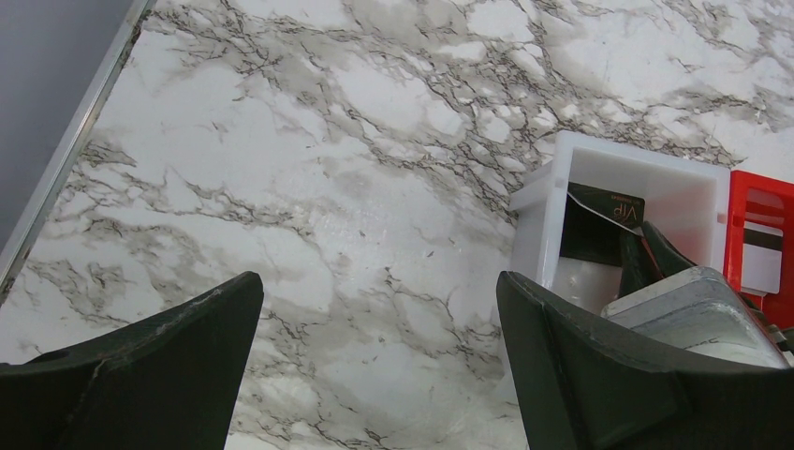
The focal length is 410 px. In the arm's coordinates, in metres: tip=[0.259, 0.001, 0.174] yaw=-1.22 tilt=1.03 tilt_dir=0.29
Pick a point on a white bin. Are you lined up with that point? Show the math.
White bin: at (682, 187)
Going straight down, the gripper lands at: (368, 288)
Error right in the image: about 0.216 m
Error up in the image: about 0.068 m
Image right, in the arm's axes = (cos(yaw), sin(yaw)) = (cos(-1.22), sin(-1.22)) = (0.344, -0.939)
Image up, in the arm's axes = (-sin(yaw), cos(yaw)) = (0.939, 0.344)
Move = error right * image right + error up * image up = 0.216 * (0.344, -0.939) + 0.068 * (0.939, 0.344) = (0.138, -0.179) m
Goal = tip + move = (0.259, 0.001) + (0.138, -0.179) = (0.397, -0.178) m
Length of the move = sqrt(0.138^2 + (-0.179)^2) = 0.226 m
Lined up (within 0.02 m)? 0.226 >= 0.02, so no
